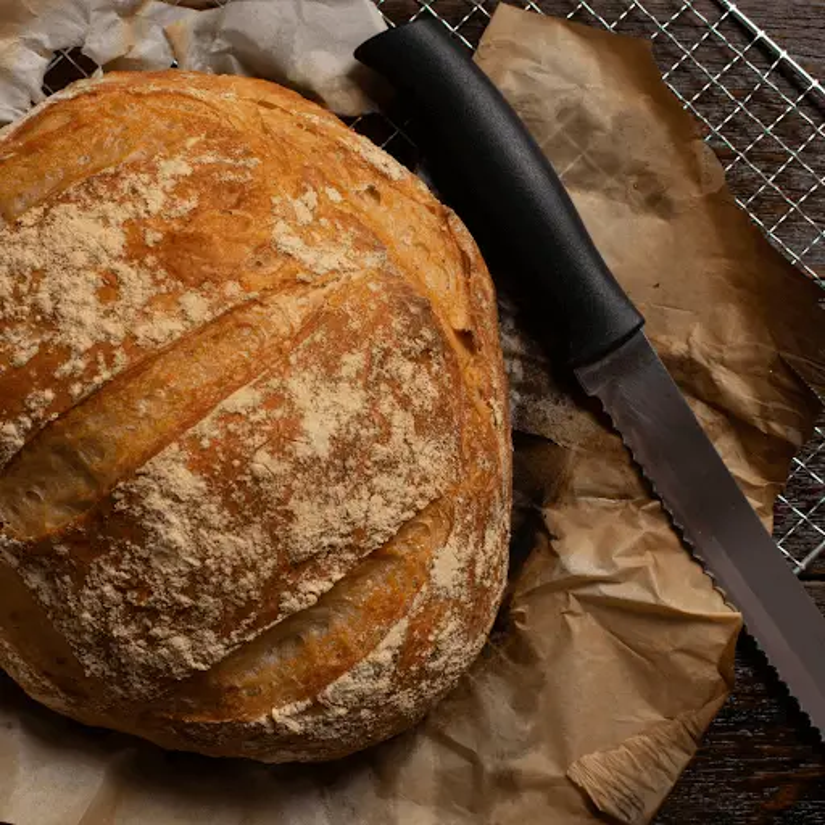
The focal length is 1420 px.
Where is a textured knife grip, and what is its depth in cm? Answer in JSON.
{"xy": [505, 187], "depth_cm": 45.5}
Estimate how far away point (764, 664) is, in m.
0.48
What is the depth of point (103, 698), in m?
0.41
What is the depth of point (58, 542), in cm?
38.6
